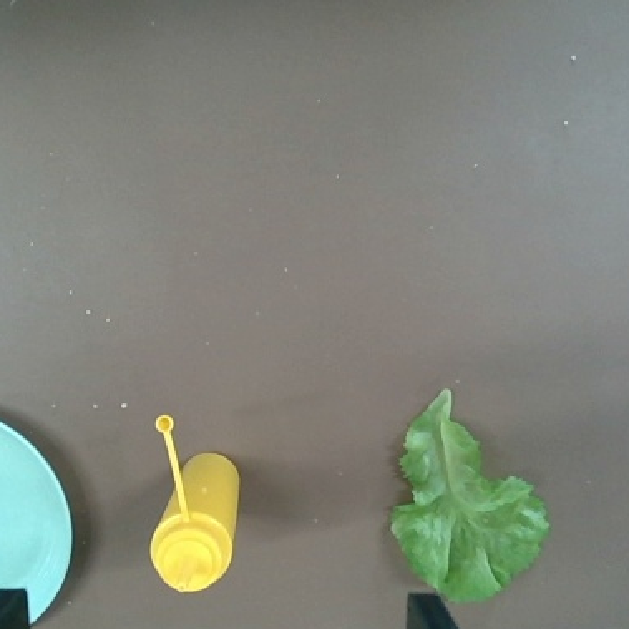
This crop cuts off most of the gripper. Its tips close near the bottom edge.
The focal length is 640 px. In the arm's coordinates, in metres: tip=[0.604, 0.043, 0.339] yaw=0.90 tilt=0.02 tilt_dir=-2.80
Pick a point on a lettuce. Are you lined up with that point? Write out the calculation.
Lettuce: pixel (460, 511)
Spot straight below the gripper: (257, 406)
Error right in the picture: about 0.157 m
Error up in the picture: about -0.084 m
Picture right, in the arm's axes = (cos(yaw), sin(yaw)) = (cos(0.90), sin(0.90)) = (0.622, 0.783)
Picture up, in the arm's axes = (-sin(yaw), cos(yaw)) = (-0.783, 0.622)
Move = error right * picture right + error up * picture up = 0.157 * (0.622, 0.783) + (-0.084) * (-0.783, 0.622) = (0.163, 0.071) m
Goal = tip + move = (0.604, 0.043) + (0.163, 0.071) = (0.767, 0.114) m
Distance to move = sqrt(0.163^2 + 0.071^2) = 0.178 m
Lined up (within 0.02 m)? 0.178 >= 0.02, so no
